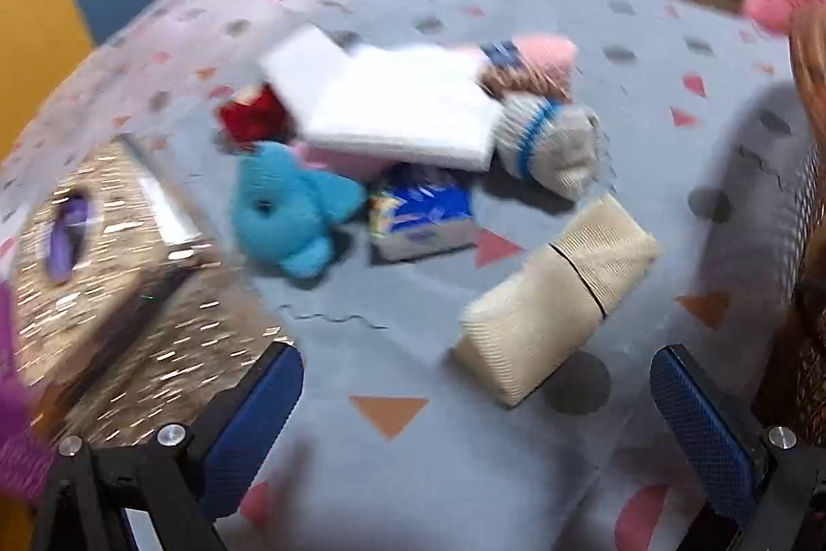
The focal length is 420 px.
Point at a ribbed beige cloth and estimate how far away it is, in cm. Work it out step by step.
Position in the image: (558, 294)
Opposite edges: (523, 263), (591, 336)
Apparent size = sqrt((591 - 523)**2 + (336 - 263)**2) = 100 px
Real size ~ 4.6 cm
Depth = focal length * real size / apparent size = 420 * 4.6 / 100 = 19.3 cm
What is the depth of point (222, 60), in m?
0.42
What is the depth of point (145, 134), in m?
0.38
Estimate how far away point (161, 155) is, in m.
0.34
